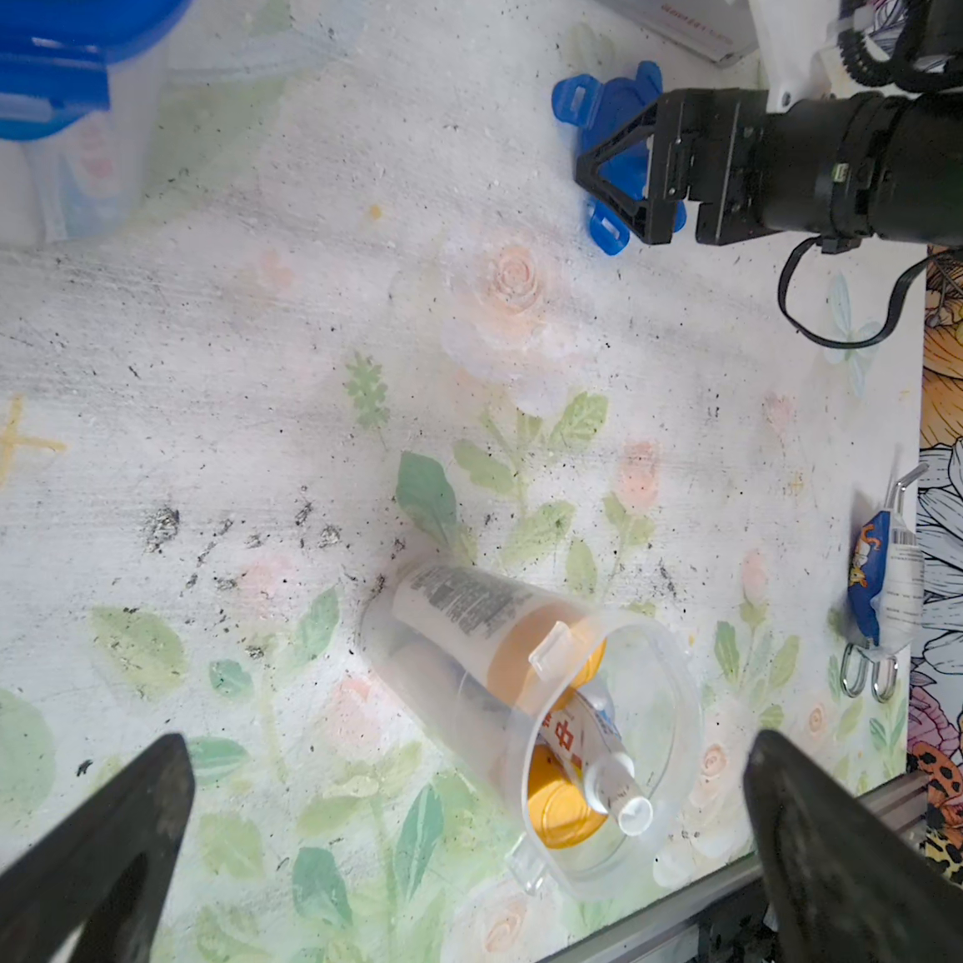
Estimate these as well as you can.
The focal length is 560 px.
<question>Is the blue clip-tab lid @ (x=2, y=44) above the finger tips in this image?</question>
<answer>yes</answer>
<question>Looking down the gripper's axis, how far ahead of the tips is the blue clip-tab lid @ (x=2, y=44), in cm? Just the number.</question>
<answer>5</answer>
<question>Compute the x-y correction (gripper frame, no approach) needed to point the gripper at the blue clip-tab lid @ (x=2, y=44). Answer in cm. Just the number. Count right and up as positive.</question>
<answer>(-8, 10)</answer>
